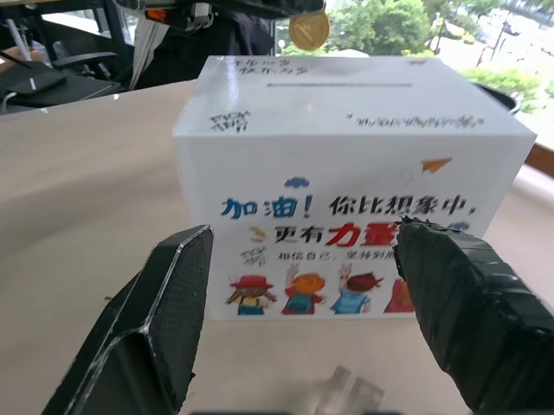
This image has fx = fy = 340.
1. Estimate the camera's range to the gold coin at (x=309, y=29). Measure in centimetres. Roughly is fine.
Approximately 22 centimetres.
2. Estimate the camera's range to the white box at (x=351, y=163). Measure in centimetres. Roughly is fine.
Approximately 16 centimetres.
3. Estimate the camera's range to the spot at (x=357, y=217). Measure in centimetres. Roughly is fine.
Approximately 18 centimetres.
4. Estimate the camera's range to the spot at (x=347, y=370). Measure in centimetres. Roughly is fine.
Approximately 22 centimetres.
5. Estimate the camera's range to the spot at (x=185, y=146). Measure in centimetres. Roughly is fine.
Approximately 16 centimetres.
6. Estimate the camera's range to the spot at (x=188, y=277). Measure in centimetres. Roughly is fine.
Approximately 8 centimetres.
